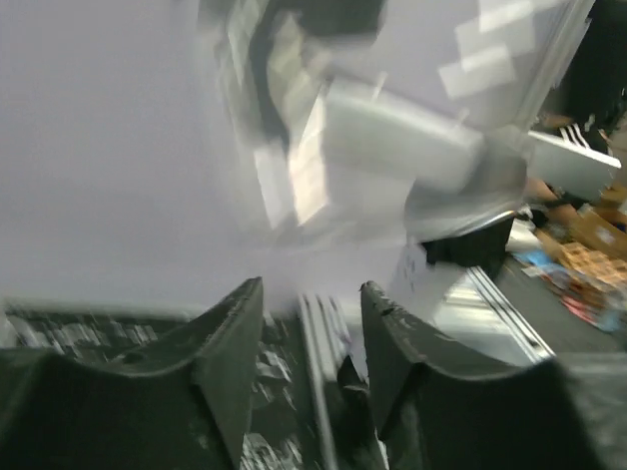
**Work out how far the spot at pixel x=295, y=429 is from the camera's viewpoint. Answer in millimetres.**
577mm

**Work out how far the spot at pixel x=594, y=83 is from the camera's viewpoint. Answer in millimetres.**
734mm

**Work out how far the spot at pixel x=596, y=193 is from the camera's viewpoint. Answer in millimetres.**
926mm

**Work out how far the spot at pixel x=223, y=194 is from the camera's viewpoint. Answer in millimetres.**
699mm

